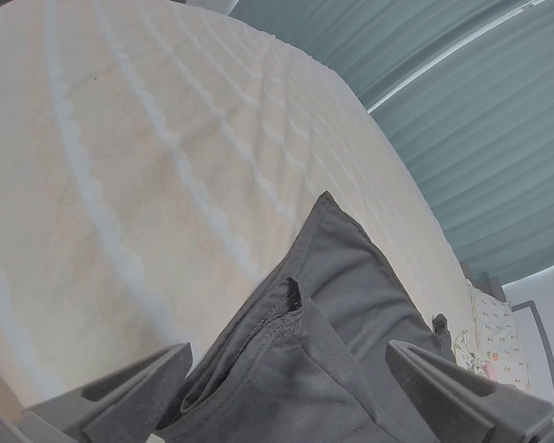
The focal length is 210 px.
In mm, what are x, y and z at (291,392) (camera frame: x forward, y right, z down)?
(116, 9, 114)

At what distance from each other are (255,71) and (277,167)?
250 millimetres

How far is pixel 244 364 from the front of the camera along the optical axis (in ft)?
0.372

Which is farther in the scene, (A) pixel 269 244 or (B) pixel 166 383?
(A) pixel 269 244

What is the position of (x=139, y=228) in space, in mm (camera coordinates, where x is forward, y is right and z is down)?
(127, -91, 3)

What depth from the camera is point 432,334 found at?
0.331 m

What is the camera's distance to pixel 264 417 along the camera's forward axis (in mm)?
98

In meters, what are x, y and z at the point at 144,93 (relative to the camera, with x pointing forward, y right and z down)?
(0.178, -0.132, -0.129)

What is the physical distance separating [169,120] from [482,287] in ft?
7.132

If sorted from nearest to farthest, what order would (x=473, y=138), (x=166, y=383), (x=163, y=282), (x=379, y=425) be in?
(x=166, y=383) → (x=163, y=282) → (x=379, y=425) → (x=473, y=138)

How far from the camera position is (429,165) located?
127.9cm

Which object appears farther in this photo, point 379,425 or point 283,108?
point 283,108

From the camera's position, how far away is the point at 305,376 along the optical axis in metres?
0.128

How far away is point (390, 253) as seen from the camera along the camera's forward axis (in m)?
0.364

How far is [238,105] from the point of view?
0.268 meters

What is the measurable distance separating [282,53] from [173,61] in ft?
1.526

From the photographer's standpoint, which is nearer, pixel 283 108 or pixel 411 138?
pixel 283 108

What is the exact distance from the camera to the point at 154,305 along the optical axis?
0.367 ft

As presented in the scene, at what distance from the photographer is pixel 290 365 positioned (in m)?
0.127

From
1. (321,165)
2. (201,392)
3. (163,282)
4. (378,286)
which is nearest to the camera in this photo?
(201,392)

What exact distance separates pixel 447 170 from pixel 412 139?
33.1 cm

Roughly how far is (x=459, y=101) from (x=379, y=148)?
0.949 meters

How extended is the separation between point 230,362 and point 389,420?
0.673 ft
